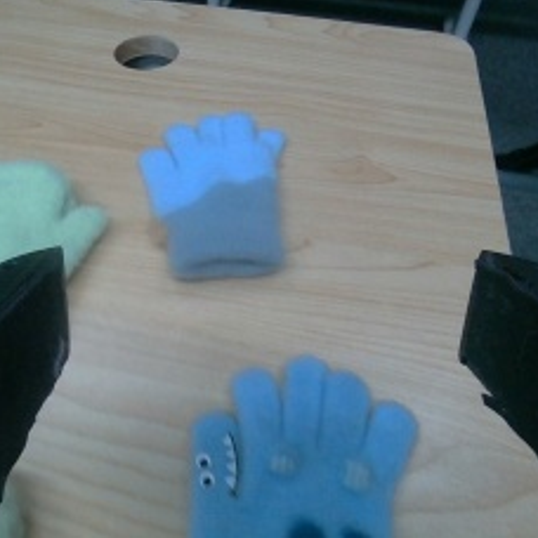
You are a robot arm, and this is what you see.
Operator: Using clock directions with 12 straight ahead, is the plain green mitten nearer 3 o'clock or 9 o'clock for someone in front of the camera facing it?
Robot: 3 o'clock
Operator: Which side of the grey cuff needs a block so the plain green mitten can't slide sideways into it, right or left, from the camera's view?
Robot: left
